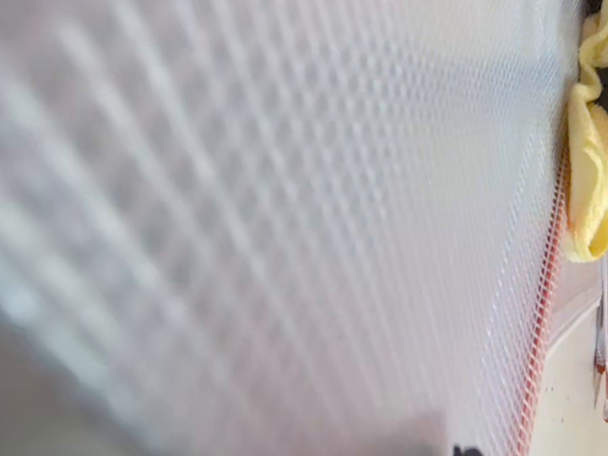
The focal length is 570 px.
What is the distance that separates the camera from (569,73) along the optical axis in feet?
0.680

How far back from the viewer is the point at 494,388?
0.517ft

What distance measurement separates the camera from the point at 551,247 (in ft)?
0.674

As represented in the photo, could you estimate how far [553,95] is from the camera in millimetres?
195
